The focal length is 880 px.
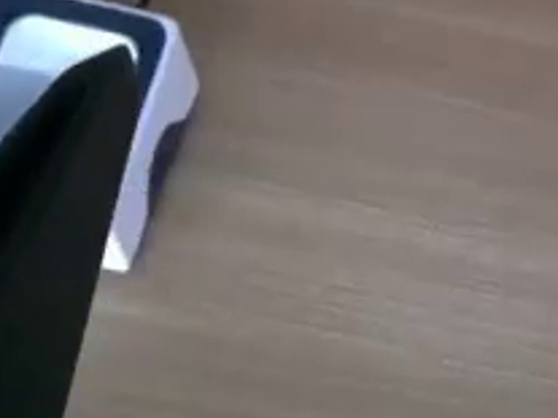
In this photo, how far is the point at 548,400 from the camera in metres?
0.420

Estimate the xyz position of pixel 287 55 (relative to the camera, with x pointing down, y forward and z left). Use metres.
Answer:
(-0.087, 0.492, -0.005)

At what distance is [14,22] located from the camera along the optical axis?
0.430 meters

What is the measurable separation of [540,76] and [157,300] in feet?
0.785

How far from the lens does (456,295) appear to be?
0.440 m

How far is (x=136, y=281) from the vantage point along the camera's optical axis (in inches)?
17.72

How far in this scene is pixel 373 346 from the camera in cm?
43.3

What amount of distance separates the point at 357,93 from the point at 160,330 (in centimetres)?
16.1

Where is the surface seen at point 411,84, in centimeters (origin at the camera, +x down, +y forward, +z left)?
(-7.0, 48.3, -7.4)

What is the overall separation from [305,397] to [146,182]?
0.417 feet

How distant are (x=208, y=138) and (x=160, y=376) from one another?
124 mm

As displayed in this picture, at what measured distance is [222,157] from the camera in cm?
47.2

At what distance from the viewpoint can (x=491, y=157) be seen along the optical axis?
465mm

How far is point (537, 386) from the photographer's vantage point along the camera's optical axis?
422mm

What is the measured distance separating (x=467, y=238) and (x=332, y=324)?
82 millimetres

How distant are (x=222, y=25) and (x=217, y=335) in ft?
0.577

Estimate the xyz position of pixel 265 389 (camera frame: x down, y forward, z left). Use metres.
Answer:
(0.083, 0.429, 0.005)

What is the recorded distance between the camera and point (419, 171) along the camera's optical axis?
1.523ft
